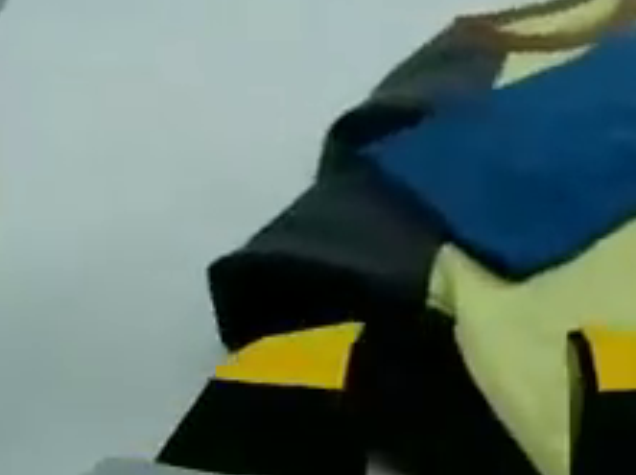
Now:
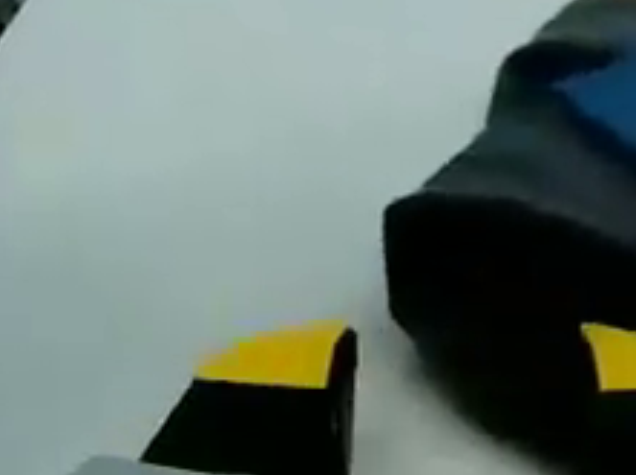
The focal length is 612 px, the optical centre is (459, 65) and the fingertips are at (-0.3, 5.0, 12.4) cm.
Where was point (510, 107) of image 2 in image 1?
[334, 170]
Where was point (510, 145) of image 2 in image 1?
[321, 205]
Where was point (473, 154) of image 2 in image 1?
[291, 214]
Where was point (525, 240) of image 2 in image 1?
[320, 288]
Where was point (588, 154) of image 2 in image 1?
[384, 207]
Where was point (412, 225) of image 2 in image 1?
[229, 281]
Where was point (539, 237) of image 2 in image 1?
[331, 284]
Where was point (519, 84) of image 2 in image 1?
[341, 149]
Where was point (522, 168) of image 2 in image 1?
[324, 225]
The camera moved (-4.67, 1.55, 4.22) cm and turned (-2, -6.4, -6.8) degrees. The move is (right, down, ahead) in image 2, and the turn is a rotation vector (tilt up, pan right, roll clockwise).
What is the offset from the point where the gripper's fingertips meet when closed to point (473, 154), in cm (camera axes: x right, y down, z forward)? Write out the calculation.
Same point in image 1: (291, 214)
Lens distortion: too large to triangulate
Depth ≈ 17.3 cm
Right of the camera = (x - centre x) * depth / focal length = (473 - 459) * 17.3 / 612 = 0.4 cm
Down from the camera = (y - centre y) * depth / focal length = (154 - 65) * 17.3 / 612 = 2.5 cm
Offset = (right, down, depth) - fingertips = (0.4, 2.5, 17.3) - (-0.3, 5.0, 12.4) = (0.7, -2.5, 4.9) cm
Is that point where the fingertips would close? no
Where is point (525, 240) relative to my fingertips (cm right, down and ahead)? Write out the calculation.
Same point in image 1: (320, 288)
Lens distortion: too large to triangulate
Depth ≈ 13.6 cm
Right of the camera = (x - centre x) * depth / focal length = (525 - 459) * 13.6 / 612 = 1.5 cm
Down from the camera = (y - centre y) * depth / focal length = (240 - 65) * 13.6 / 612 = 3.9 cm
Offset = (right, down, depth) - fingertips = (1.5, 3.9, 13.6) - (-0.3, 5.0, 12.4) = (1.8, -1.1, 1.2) cm
Is that point where the fingertips would close? maybe
